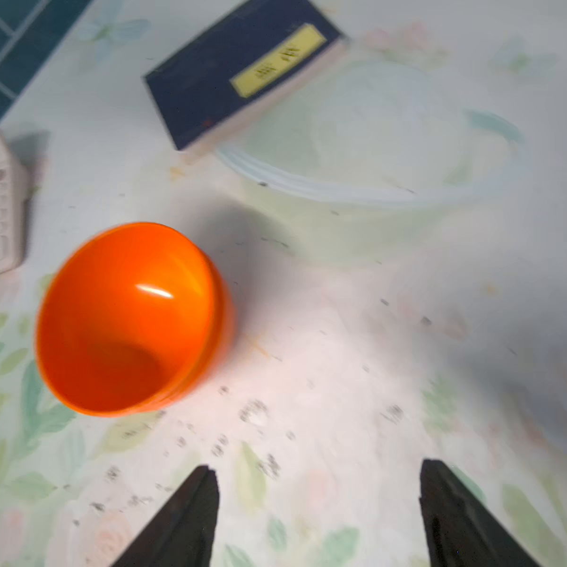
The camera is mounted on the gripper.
**Question:** How far ahead of the fingertips is the glossy orange bowl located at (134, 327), measured along the gripper's pointing direction, in cm? Leave out the unit.
**Answer:** 14.2

**Question:** How much more forward travel do the fingers need to be level with the dark book located at (273, 42), in cm? Leave out the unit.
**Answer:** 32.4

**Question:** Is the glossy orange bowl sitting left or right of the fingertips?
**Answer:** left

**Question:** How far do I need to slide sideways to line up with the dark book located at (273, 42), in cm? Leave out the unit. Count right as positive.
**Answer:** -4.1

**Question:** Point the gripper at the dark book located at (273, 42): going by the camera picture, up or down?
**Answer:** up

